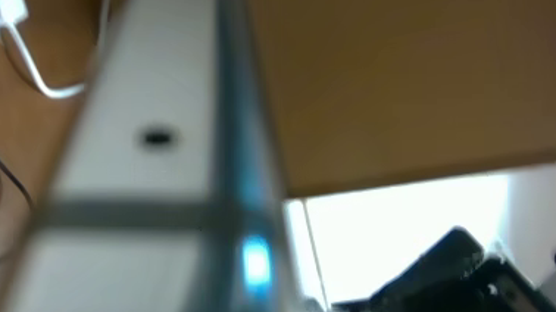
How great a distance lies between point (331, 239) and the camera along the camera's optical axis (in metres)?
3.004

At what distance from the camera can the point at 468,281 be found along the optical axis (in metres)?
0.274

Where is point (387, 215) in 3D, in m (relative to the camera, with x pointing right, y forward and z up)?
(0.625, 2.938, -0.348)

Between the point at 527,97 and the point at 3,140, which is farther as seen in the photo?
the point at 527,97

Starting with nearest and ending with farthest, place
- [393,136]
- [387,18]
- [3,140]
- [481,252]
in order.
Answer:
[481,252] < [3,140] < [387,18] < [393,136]

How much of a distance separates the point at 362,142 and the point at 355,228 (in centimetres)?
215.0

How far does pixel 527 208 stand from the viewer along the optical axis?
113.22 inches

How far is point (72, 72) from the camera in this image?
24.93 inches

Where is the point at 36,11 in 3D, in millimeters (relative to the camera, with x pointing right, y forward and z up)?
(-307, 565, 185)

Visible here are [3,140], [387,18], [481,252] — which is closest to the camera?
[481,252]

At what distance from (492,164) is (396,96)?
0.671ft

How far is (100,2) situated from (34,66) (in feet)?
1.075

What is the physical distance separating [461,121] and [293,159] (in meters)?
0.293

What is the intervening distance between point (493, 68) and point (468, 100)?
63mm

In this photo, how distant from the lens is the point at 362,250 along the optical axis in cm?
301.7

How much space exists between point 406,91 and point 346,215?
214.3 cm

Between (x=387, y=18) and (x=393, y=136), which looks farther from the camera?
(x=393, y=136)

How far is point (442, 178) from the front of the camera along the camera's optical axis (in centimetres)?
90.7

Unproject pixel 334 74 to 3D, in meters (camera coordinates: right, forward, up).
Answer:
(0.095, 0.858, 0.143)

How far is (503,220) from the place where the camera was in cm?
291.0

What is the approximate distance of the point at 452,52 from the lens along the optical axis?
0.840 m

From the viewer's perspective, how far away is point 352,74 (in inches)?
33.73
